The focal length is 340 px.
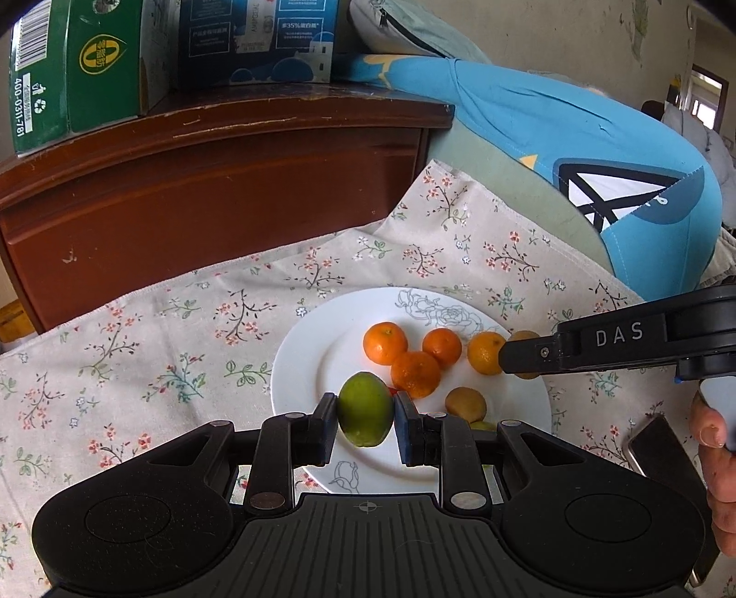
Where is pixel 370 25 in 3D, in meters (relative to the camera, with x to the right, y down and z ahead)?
(0.002, -0.390, 0.335)

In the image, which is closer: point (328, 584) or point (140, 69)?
point (328, 584)

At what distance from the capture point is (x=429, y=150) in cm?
37.8

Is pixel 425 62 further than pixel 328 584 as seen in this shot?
Yes

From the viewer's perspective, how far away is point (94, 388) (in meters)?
0.200

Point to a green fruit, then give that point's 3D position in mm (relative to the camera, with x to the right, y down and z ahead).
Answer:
(366, 410), at (-1, 38, 140)

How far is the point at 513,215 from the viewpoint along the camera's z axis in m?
0.290

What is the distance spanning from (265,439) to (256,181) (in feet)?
0.843

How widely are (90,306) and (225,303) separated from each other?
14.1 cm

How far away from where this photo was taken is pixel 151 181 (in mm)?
219

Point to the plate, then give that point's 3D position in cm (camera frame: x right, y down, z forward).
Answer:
[322,359], at (-3.4, 3.0, 24.9)

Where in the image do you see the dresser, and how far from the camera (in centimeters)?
[207, 184], 25.2 centimeters

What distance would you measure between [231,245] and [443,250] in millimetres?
228

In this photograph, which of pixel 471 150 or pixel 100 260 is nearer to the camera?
pixel 100 260

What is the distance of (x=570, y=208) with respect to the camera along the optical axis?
25.5 centimetres

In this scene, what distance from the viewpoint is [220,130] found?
8.48 inches

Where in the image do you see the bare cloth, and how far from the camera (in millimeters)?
(138, 331), 244 millimeters

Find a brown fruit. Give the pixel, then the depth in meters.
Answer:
(466, 404), 0.210 meters

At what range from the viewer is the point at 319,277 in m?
0.330

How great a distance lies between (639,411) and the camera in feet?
0.794

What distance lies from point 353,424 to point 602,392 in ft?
0.833

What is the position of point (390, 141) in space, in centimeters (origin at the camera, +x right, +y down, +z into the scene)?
(2.3, -18.6, 32.8)
